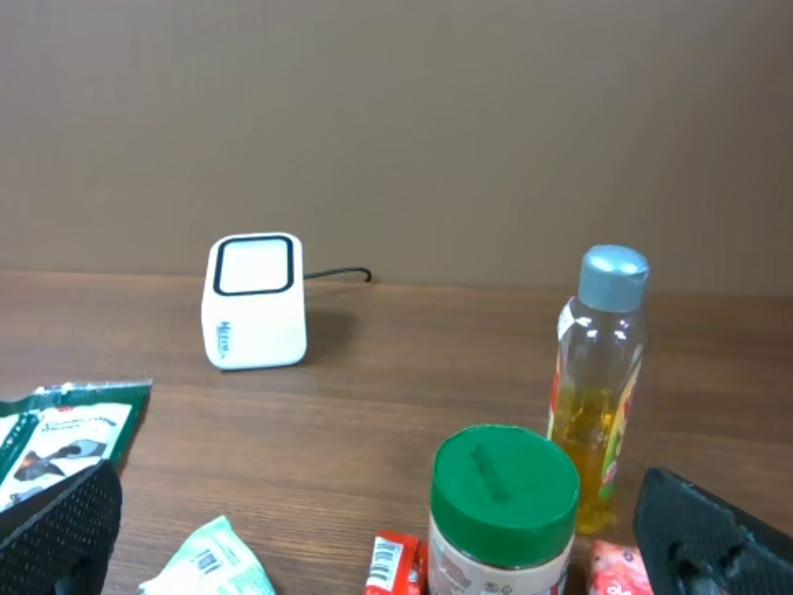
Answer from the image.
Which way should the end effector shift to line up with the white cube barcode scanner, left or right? Pretty sure it's left.
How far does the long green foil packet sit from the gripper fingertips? Looks like 37.0 cm.
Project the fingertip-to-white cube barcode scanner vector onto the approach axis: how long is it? About 34.0 cm.
